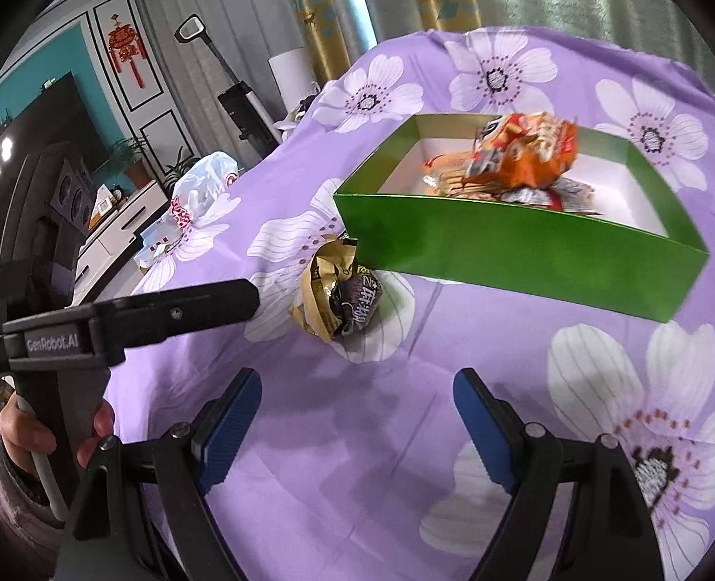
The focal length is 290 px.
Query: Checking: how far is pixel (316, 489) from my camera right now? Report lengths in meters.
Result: 0.124
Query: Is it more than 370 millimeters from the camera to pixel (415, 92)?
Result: Yes
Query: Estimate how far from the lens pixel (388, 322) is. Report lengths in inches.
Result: 7.6
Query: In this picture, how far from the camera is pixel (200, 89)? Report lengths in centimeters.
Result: 139.7
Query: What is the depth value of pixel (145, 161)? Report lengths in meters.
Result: 1.592
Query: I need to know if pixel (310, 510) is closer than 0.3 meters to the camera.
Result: Yes
